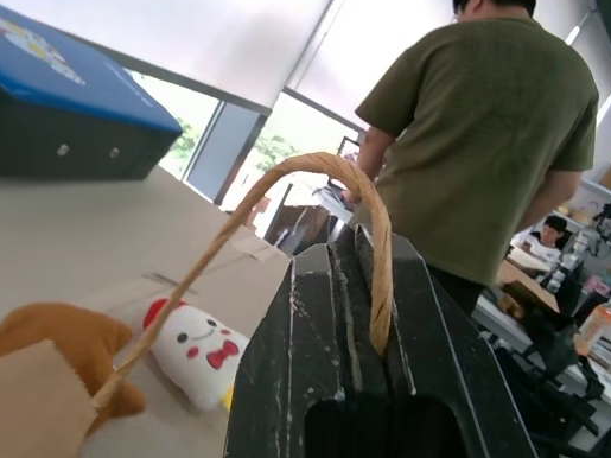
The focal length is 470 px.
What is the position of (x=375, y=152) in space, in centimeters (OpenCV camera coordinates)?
(16.6, -18.3, 111.2)

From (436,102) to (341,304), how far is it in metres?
0.996

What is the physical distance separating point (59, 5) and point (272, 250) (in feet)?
1.950

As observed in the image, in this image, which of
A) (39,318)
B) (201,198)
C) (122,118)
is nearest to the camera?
(39,318)

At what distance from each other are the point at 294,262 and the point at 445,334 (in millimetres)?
29

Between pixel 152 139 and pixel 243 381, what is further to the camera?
pixel 152 139

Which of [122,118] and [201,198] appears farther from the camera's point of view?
[201,198]

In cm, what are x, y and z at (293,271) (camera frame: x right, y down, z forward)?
(-0.2, 0.7, 7.9)

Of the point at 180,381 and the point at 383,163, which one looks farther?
the point at 383,163

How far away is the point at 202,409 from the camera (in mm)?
351

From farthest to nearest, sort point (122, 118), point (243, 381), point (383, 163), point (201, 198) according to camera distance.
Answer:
point (383, 163), point (201, 198), point (122, 118), point (243, 381)

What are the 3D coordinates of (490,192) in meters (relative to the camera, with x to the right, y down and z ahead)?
(0.391, -0.078, 0.989)

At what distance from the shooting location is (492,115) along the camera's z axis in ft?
3.134

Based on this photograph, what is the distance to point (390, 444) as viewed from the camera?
61 millimetres

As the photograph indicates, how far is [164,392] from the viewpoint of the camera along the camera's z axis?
350mm

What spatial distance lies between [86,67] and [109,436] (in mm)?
439

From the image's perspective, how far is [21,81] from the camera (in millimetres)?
395

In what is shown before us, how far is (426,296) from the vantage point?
0.224ft

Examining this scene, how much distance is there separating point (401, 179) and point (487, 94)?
24.6cm

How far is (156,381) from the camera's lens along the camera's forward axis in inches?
14.02

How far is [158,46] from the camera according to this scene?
1.074m

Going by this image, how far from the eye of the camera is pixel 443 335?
2.46 inches

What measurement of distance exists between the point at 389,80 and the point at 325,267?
3.395 feet
